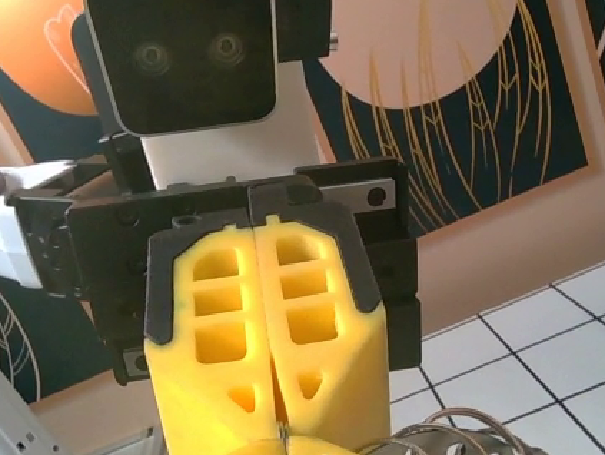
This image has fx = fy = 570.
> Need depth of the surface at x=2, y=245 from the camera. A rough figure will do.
The range from the camera to the surface at x=2, y=245 is 28 centimetres.
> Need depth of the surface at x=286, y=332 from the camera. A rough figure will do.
The range from the camera to the surface at x=286, y=332 is 11 centimetres.
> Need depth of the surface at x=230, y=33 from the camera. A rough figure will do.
The range from the camera to the surface at x=230, y=33 is 13 centimetres.
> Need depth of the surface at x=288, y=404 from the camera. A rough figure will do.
The range from the camera to the surface at x=288, y=404 is 10 centimetres.
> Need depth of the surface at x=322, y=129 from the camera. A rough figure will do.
The range from the camera to the surface at x=322, y=129 is 73 centimetres.
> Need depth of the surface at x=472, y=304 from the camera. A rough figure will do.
The range from the camera to the surface at x=472, y=304 is 81 centimetres.
